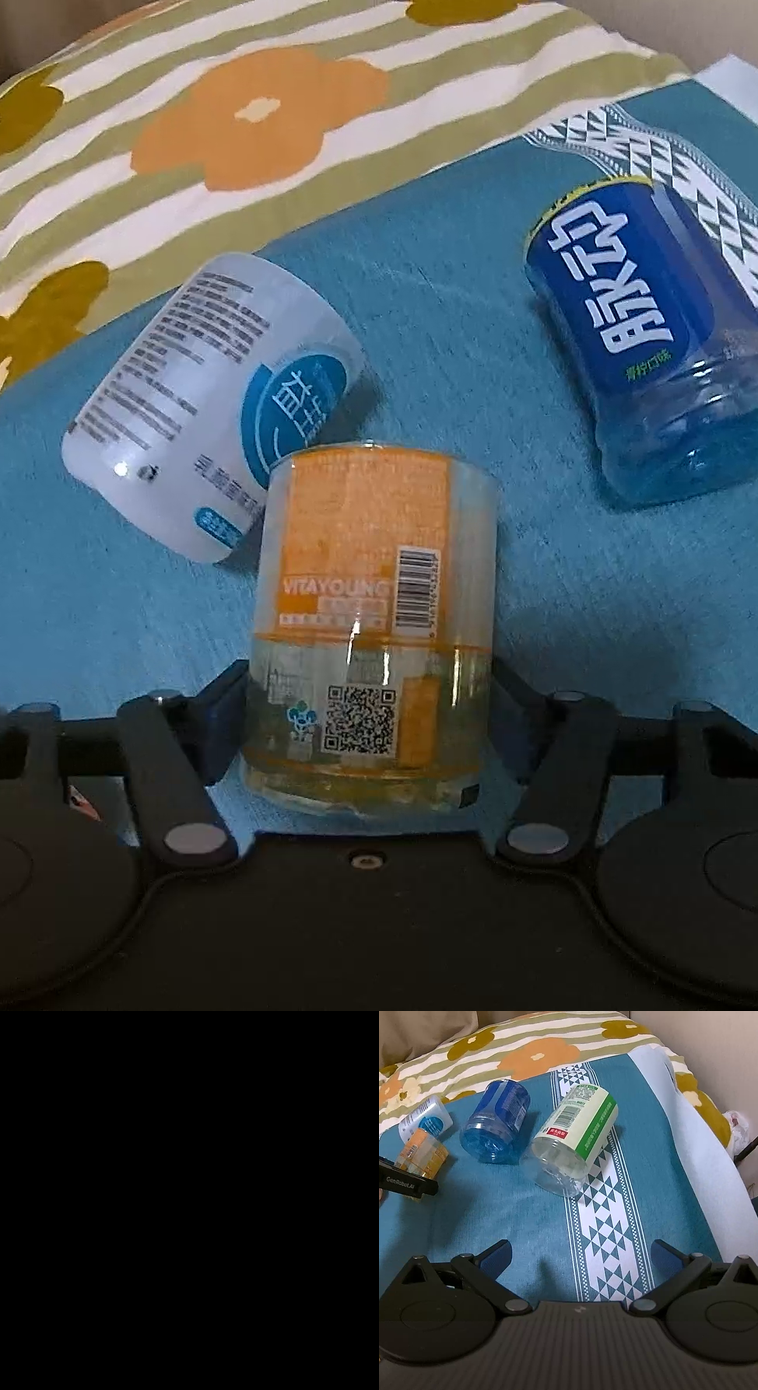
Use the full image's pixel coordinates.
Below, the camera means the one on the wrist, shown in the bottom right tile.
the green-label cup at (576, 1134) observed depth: 18 centimetres
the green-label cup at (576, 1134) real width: 6 centimetres
